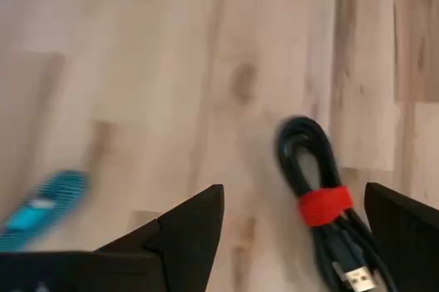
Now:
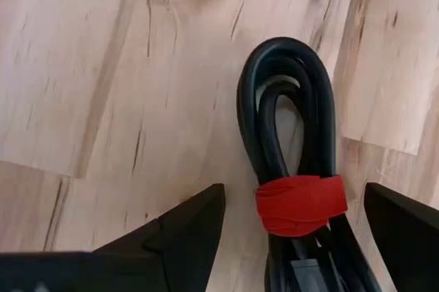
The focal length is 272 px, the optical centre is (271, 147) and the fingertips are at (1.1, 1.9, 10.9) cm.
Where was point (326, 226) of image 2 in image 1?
[340, 215]
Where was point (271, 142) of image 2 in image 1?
[298, 173]
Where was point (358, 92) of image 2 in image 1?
[346, 137]
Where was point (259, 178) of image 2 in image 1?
[296, 195]
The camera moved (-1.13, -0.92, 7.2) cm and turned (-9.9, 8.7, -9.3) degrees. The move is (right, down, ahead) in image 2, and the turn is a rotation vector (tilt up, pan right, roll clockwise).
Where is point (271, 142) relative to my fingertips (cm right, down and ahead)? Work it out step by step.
Match in image 1: (298, 173)
Lens distortion: small, but the parallax is too slight for a reliable depth
Depth by eye ≈ 9.8 cm
Right of the camera = (x - centre x) * depth / focal length = (271 - 271) * 9.8 / 272 = 0.0 cm
Down from the camera = (y - centre y) * depth / focal length = (142 - 147) * 9.8 / 272 = -0.2 cm
Offset = (right, down, depth) - fingertips = (0.0, -0.2, 9.8) - (1.1, 1.9, 10.9) = (-1.1, -2.1, -1.1) cm
Would closing now pinch that exact spot? no
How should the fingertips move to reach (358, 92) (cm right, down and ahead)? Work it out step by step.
Match in image 1: (346, 137)
Lens distortion: small
Corrected for the turn = (346, 137) rotated by (9.9, -8.7, 9.3) degrees = (308, 99)
Disparity in x = 308 - 358 = -50 px
Pixels from centre = 308 - 271 = 37 px
Depth = (focal length * move right - pixels from centre * move ahead) / disparity = (272 * (-1.13) - 37 * 7.2) / (-50) = (-307.36 - 266.4) / (-50) = -573.76 / (-50) = 11.5 cm
Right of the camera = (x - centre x) * depth / focal length = (358 - 271) * 11.5 / 272 = 3.7 cm
Down from the camera = (y - centre y) * depth / focal length = (92 - 147) * 11.5 / 272 = -2.3 cm
Offset = (right, down, depth) - fingertips = (3.7, -2.3, 11.5) - (1.1, 1.9, 10.9) = (2.6, -4.2, 0.6) cm
Would closing now pinch that exact spot? no
